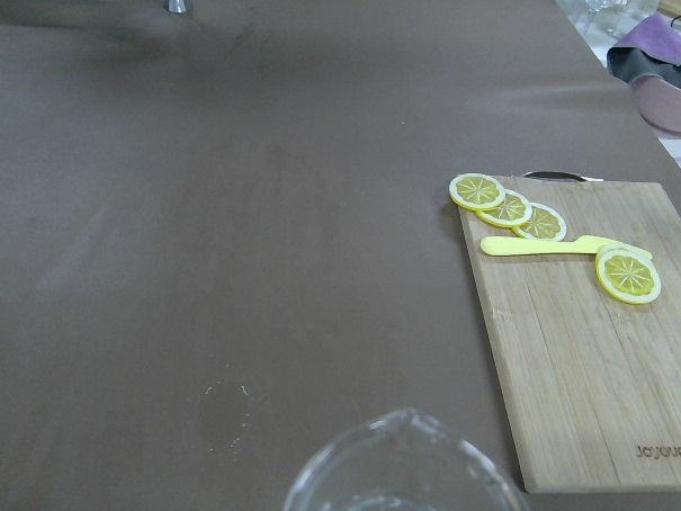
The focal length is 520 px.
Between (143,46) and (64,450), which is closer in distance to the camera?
(64,450)

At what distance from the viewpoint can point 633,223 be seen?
0.54 meters

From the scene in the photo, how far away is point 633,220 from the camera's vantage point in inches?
21.46

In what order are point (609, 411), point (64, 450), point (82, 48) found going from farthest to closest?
1. point (82, 48)
2. point (609, 411)
3. point (64, 450)

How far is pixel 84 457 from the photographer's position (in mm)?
361

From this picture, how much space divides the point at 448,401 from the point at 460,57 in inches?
21.73

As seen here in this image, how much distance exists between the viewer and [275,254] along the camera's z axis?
495mm

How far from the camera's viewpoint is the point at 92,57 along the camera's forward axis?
68.5 cm

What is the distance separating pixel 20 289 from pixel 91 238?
7.5cm

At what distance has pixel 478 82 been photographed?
28.70 inches

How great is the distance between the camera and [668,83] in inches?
30.91

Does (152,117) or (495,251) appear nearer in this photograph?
(495,251)

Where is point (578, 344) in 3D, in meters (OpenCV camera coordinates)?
(0.201, 0.076, 0.438)

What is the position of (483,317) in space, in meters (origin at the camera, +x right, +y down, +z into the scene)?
(0.128, 0.056, 0.467)

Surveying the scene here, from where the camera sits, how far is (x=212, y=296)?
18.03 inches

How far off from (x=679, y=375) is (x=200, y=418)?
38.7 cm

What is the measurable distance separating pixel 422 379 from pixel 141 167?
1.203ft

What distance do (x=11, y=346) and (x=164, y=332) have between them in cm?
11.6

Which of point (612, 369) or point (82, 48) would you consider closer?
point (612, 369)

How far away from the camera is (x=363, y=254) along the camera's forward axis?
50.5 cm

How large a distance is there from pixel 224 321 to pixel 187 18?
541 mm

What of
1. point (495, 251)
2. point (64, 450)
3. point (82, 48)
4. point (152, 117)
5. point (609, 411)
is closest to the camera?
point (64, 450)

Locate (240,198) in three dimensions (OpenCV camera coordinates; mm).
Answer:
(-104, -59, 540)
